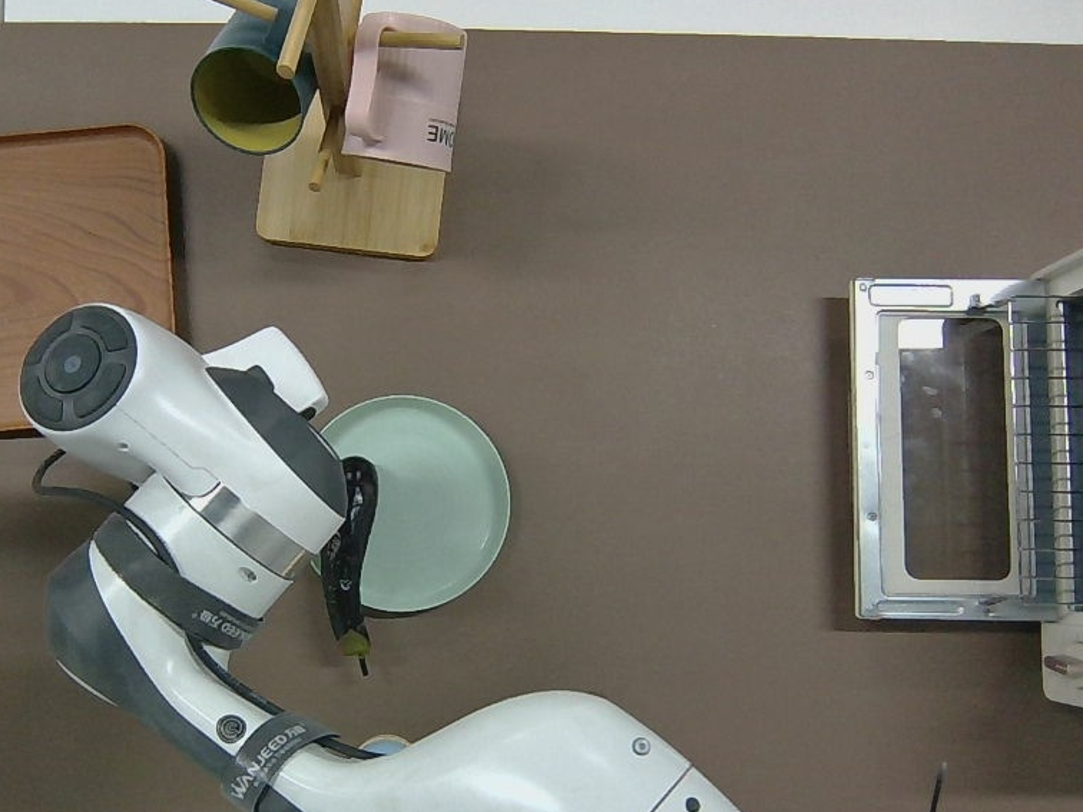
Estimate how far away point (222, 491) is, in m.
0.485
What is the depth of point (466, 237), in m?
0.876
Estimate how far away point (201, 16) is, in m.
0.880
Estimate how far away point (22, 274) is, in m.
0.854
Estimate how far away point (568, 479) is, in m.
0.850
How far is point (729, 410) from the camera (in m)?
0.855
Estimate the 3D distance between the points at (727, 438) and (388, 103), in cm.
40.5
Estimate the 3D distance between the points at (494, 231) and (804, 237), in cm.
27.7
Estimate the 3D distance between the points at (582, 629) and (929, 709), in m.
0.303
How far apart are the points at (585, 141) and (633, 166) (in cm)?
5.0
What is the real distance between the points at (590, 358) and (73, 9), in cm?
56.2
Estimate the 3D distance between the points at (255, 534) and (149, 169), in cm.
51.2
